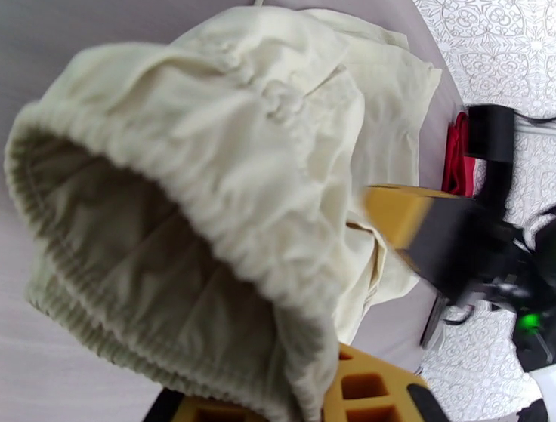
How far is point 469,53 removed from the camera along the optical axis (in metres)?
0.47

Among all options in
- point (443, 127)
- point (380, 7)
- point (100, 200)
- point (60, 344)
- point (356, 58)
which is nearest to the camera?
point (100, 200)

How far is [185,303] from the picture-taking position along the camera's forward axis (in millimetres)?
61

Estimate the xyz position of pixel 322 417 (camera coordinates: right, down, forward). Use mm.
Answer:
(9, 41, 52)

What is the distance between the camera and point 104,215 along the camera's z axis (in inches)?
2.45

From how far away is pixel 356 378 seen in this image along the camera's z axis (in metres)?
0.07

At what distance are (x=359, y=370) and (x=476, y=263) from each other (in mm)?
152

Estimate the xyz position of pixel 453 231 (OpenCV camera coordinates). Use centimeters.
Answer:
(11.4, 1.4, 18.3)

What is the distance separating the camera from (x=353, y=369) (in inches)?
2.69

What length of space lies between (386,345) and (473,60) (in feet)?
1.88

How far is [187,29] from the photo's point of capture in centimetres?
15.9

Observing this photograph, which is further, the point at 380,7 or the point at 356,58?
the point at 380,7

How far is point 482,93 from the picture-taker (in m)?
0.59

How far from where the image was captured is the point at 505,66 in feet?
1.50

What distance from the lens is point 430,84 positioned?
17.05 inches

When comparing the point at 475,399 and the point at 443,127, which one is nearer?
the point at 443,127

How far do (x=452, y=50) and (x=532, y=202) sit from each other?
19.59 inches

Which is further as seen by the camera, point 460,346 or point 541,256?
point 460,346

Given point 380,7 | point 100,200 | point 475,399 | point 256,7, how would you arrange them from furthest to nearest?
point 475,399
point 380,7
point 256,7
point 100,200

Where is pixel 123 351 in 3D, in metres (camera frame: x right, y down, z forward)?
(-0.032, 0.029, 0.055)

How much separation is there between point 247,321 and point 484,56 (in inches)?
25.93

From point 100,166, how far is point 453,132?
2.241 ft
